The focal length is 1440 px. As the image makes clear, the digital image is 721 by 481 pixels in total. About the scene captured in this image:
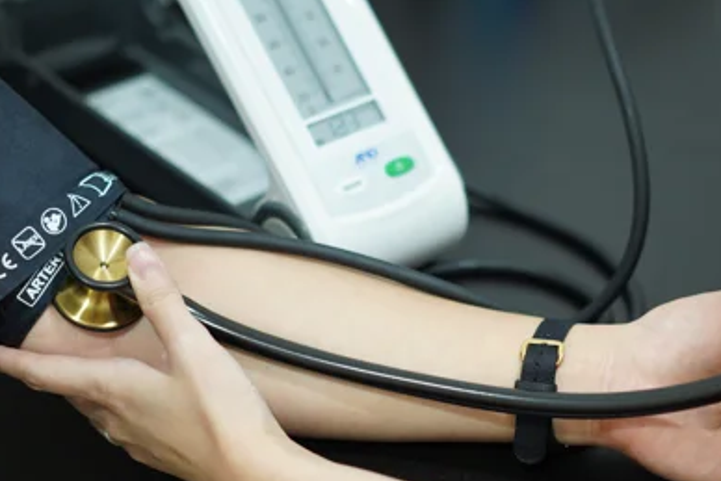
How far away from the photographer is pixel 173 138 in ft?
3.11

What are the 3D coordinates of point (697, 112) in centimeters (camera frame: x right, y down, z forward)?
(24, -9, 99)

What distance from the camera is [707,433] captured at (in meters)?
0.70

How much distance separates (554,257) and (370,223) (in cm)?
14

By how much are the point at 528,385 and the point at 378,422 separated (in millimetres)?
82

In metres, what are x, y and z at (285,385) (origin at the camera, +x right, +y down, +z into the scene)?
(-0.04, 0.07, 0.74)

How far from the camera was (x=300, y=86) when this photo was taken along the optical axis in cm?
82

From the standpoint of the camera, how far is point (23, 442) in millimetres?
951

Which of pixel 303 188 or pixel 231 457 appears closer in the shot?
pixel 231 457

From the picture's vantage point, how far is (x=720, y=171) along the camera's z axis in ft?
3.08

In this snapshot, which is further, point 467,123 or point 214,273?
point 467,123

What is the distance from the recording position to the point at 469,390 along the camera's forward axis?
0.67m

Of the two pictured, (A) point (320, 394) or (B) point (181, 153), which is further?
(B) point (181, 153)

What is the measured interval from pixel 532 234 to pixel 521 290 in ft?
0.18

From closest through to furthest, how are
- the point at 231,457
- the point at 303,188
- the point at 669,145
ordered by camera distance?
the point at 231,457 → the point at 303,188 → the point at 669,145

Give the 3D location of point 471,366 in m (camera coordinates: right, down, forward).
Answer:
(0.06, 0.06, 0.73)

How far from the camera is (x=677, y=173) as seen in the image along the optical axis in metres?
0.93

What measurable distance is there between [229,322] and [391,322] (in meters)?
0.09

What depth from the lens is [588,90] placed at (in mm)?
1026

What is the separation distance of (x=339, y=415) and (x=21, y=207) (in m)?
0.20

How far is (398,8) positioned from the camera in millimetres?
1120

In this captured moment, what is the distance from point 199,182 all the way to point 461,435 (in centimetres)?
25

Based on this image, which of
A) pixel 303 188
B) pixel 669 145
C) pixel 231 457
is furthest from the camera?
pixel 669 145
